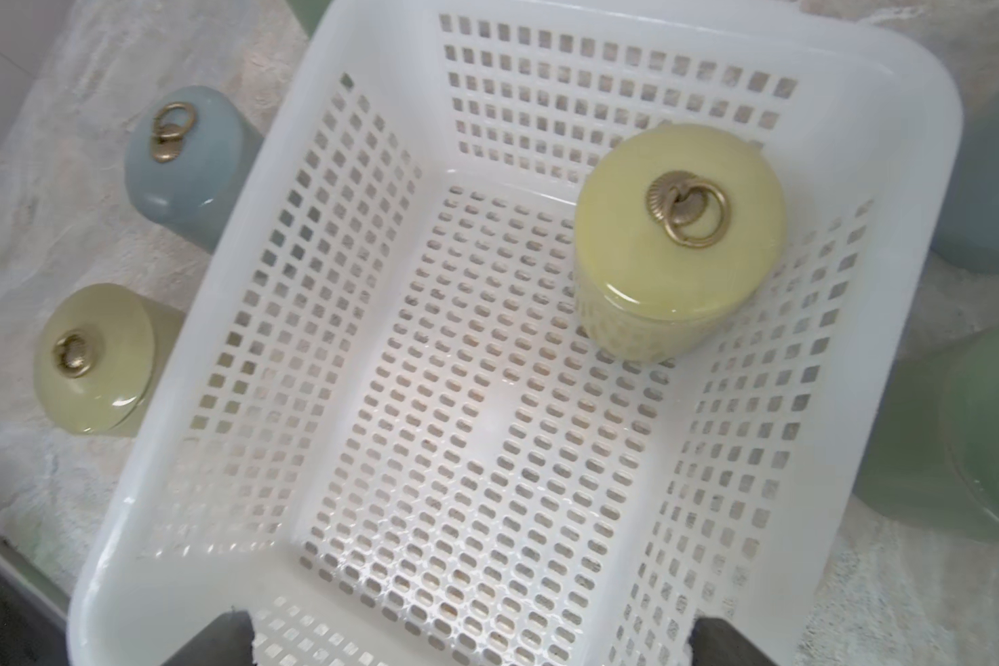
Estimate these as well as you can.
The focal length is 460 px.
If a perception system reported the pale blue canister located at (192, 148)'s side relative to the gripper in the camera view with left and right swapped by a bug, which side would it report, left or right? Right
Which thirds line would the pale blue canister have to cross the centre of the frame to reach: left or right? Right
